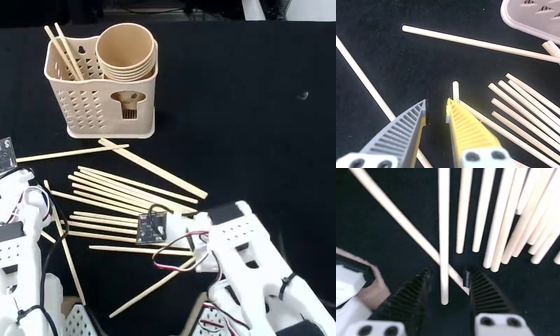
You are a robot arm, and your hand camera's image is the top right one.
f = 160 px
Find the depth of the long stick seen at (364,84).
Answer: 15.3 cm
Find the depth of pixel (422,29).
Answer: 16.3 cm
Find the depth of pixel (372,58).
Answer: 15.7 cm
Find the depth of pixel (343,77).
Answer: 15.0 cm
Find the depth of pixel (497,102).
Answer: 15.7 cm
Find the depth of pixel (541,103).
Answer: 16.0 cm
